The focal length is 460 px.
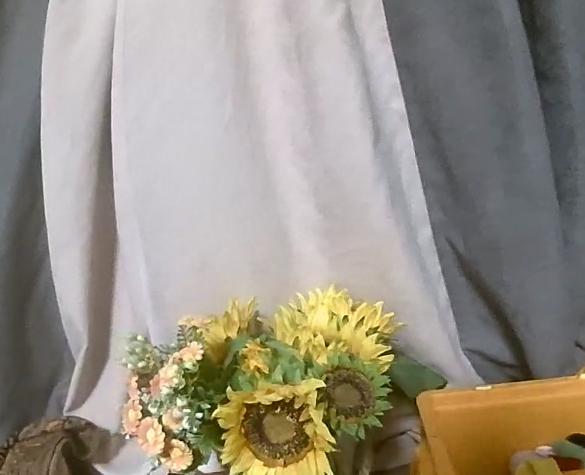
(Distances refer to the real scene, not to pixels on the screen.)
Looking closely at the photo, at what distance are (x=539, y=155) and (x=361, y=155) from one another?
0.187 metres

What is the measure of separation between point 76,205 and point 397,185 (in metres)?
0.400

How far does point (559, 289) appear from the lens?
0.461 m

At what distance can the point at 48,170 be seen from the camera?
54.4 cm

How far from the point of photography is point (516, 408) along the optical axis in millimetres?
445

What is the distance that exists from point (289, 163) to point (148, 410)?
30.2cm

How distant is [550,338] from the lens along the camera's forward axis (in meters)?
0.480

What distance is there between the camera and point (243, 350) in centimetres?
36.0

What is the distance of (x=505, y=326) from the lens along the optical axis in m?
0.530

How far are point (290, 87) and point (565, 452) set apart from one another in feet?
1.557

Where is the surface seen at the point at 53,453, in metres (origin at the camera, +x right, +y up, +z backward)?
(-0.330, -0.254, -0.505)

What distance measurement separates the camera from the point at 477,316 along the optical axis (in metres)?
0.562

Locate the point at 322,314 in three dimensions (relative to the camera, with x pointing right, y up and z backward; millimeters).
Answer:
(29, -73, -436)

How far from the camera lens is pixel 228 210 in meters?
0.508

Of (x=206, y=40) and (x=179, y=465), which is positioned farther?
(x=206, y=40)

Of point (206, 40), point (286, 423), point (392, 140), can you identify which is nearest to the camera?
point (286, 423)

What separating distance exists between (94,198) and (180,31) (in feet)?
0.743

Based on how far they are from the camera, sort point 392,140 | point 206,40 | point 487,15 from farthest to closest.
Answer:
point 392,140 → point 206,40 → point 487,15

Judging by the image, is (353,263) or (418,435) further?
(418,435)

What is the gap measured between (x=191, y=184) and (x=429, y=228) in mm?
293

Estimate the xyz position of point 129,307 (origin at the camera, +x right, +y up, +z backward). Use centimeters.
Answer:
(-22.1, -8.2, -59.3)

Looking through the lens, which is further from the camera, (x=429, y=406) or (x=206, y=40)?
(x=206, y=40)

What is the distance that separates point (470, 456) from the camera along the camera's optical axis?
0.456 metres
